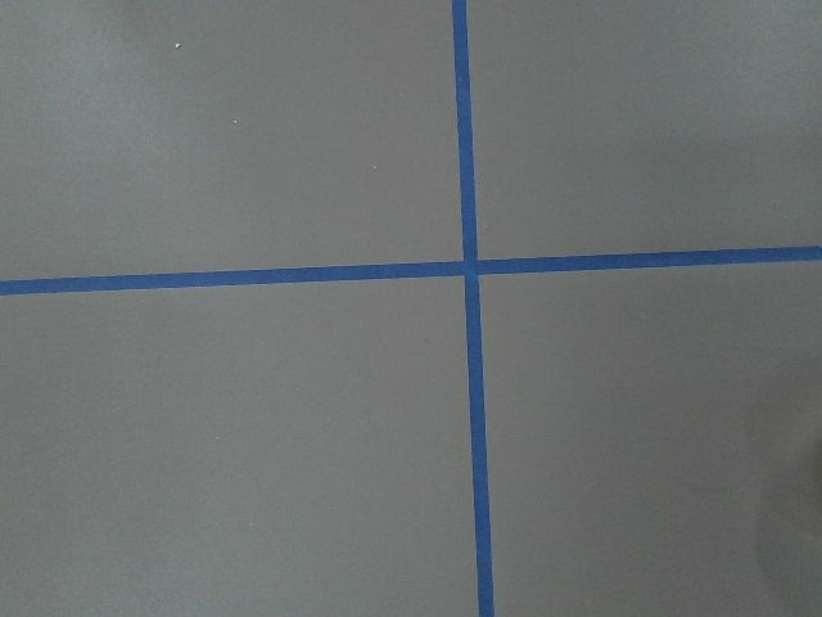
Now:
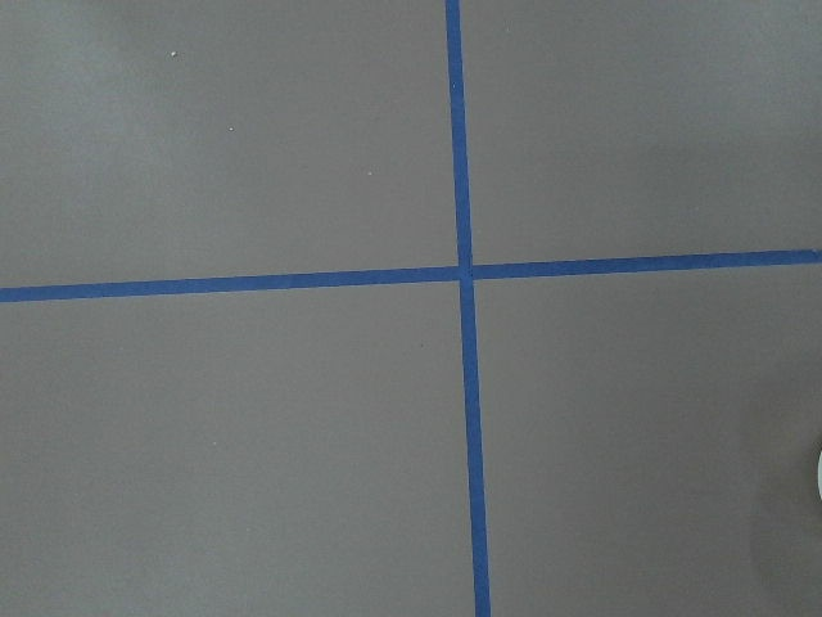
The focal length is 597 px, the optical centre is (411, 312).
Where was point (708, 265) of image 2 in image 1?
[715, 261]
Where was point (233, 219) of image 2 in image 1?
[236, 212]
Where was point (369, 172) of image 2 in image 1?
[374, 166]
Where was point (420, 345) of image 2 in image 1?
[425, 340]
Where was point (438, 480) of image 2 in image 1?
[442, 476]
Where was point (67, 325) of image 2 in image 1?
[69, 319]
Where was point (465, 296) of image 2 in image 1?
[470, 291]
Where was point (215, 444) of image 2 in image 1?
[217, 438]
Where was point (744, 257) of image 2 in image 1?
[751, 254]
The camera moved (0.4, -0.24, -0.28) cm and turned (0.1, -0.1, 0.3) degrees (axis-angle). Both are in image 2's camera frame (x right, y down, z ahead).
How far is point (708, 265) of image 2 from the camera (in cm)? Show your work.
Same point in image 1: (715, 261)
Lens distortion: small
Corrected for the turn = (715, 261) rotated by (-0.1, 0.1, -0.3) degrees = (716, 260)
Shift in x = 716 − 708 = 8 px, too small to triangulate
Depth by eye ≈ 39.8 cm
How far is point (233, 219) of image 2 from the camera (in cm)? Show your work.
Same point in image 1: (236, 212)
Lens distortion: small
Corrected for the turn = (236, 212) rotated by (-0.1, 0.1, -0.3) degrees = (237, 214)
Shift in y = 214 − 219 = -5 px, too small to triangulate
Depth by eye ≈ 41.4 cm
